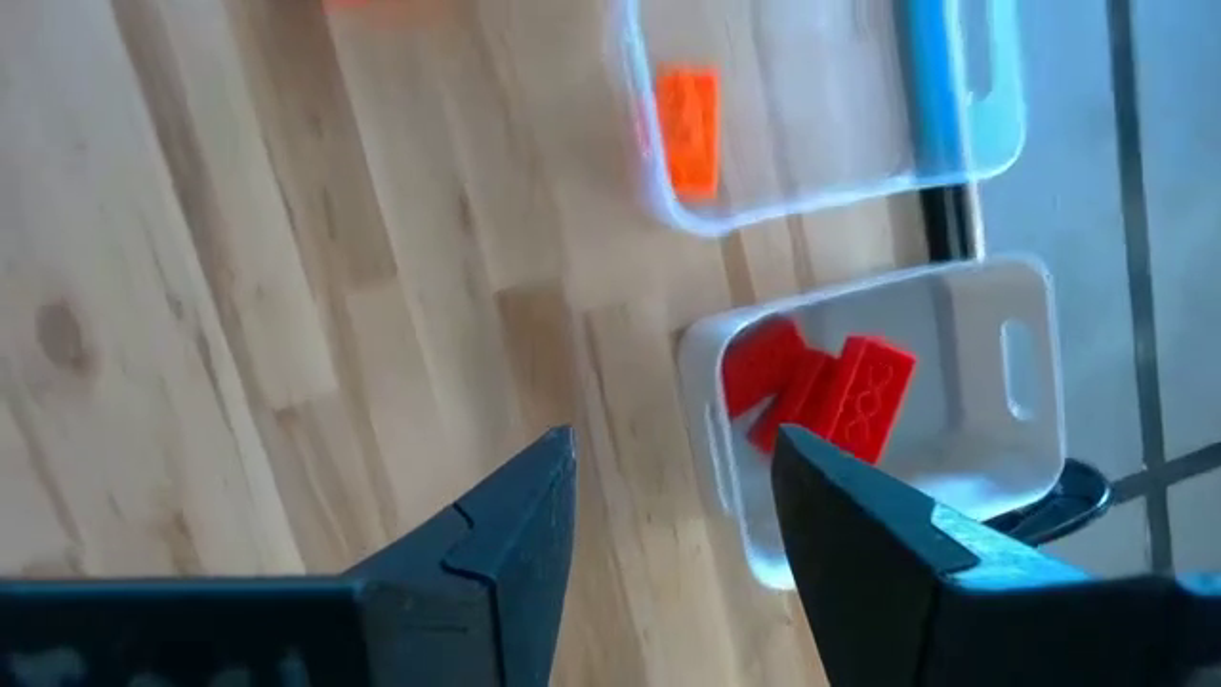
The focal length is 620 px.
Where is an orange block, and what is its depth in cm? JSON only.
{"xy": [689, 84], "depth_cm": 32.5}
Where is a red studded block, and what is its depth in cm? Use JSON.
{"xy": [794, 403], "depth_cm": 34.2}
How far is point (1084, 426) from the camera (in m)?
1.621
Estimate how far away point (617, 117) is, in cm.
34.2
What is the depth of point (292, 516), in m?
0.320
